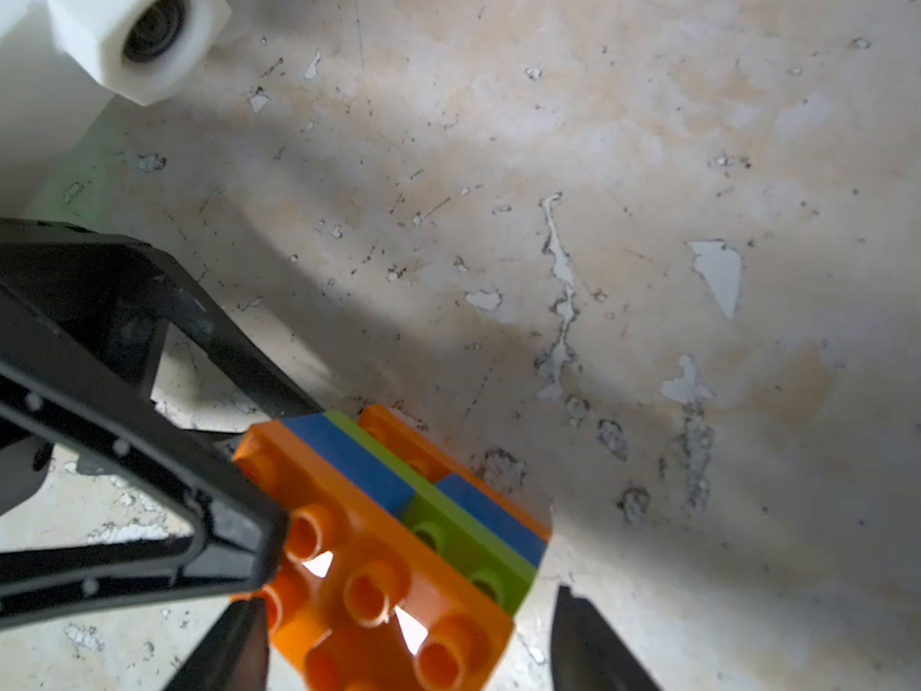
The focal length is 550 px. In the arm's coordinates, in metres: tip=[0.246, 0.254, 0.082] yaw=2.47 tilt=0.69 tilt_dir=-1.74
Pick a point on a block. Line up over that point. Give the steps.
Block: at (390, 560)
Going straight down, the gripper lands at: (397, 625)
Error right in the image ≈ -0.001 m
Error up in the image ≈ 0.011 m
Image right, in the arm's axes = (cos(yaw), sin(yaw)) = (cos(2.47), sin(2.47)) = (-0.783, 0.622)
Image up, in the arm's axes = (-sin(yaw), cos(yaw)) = (-0.622, -0.783)
Move = error right × image right + error up × image up = -0.001 × (-0.783, 0.622) + 0.011 × (-0.622, -0.783) = (-0.006, -0.009) m
Goal = tip + move = (0.246, 0.254) + (-0.006, -0.009) = (0.240, 0.245) m
Distance to move = √((-0.006)² + (-0.009)²) = 0.011 m
Lined up before moving (within 0.02 m)? 0.011 < 0.02, so yes
